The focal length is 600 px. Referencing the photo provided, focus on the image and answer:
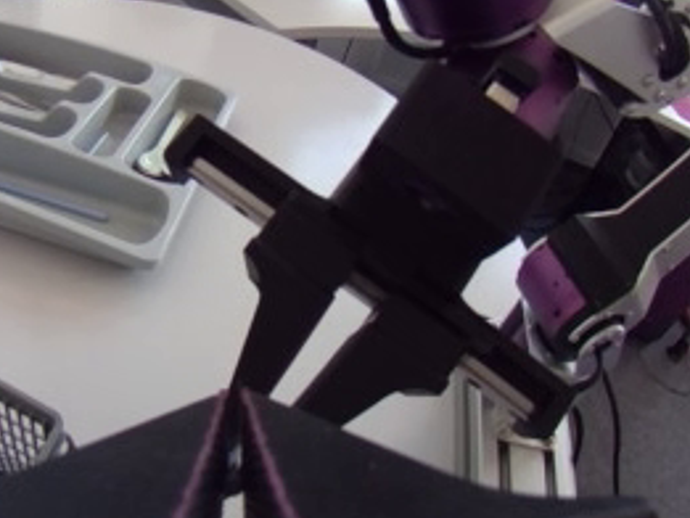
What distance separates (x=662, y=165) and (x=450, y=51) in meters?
1.806

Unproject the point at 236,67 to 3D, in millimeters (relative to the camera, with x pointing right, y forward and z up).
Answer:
(-137, 753, 253)

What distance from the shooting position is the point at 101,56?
0.602m

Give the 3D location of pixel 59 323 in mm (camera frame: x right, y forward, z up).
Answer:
(-206, 399, -48)

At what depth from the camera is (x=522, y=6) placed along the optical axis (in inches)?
6.88

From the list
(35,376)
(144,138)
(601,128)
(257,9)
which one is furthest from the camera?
(601,128)

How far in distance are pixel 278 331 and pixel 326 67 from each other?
71.4cm

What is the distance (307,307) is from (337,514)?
0.428ft

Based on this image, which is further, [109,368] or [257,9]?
[257,9]

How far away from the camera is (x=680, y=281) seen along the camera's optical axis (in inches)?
63.06

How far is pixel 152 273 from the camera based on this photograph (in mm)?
462

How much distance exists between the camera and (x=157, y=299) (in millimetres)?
444

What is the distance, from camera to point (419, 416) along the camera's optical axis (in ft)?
1.469

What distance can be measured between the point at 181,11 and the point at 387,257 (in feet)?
2.632

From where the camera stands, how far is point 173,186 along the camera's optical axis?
0.495 meters

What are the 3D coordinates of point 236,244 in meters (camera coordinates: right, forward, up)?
(-0.094, 0.516, 0.013)

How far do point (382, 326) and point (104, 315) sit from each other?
302 mm

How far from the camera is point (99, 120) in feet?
1.741

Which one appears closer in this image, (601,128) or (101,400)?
(101,400)

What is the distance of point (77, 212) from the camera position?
47.9 cm

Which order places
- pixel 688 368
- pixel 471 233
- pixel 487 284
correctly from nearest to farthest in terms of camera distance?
pixel 471 233 → pixel 487 284 → pixel 688 368

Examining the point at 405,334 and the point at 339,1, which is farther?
the point at 339,1

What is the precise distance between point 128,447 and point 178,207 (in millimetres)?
429
